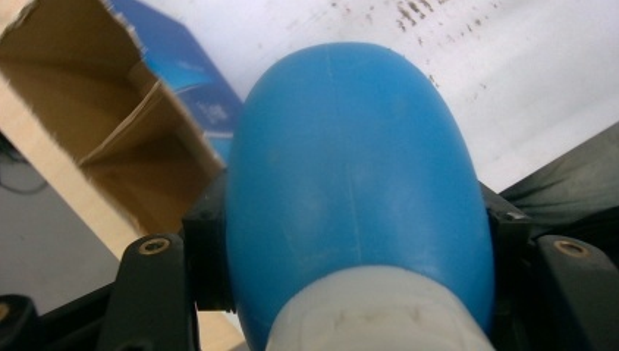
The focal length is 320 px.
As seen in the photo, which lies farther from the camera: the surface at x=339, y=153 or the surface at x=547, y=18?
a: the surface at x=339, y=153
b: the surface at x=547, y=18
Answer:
b
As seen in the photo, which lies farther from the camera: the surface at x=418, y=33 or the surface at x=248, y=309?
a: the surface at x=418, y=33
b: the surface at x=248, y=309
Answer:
a
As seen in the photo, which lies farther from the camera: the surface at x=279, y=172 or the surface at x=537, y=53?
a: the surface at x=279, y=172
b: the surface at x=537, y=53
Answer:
b
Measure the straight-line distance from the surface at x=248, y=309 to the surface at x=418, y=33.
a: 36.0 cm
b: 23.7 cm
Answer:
a
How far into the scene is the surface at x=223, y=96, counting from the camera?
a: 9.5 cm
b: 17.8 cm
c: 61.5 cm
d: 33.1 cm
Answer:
d
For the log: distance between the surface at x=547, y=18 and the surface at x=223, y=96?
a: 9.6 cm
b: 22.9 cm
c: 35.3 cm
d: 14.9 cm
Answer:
c
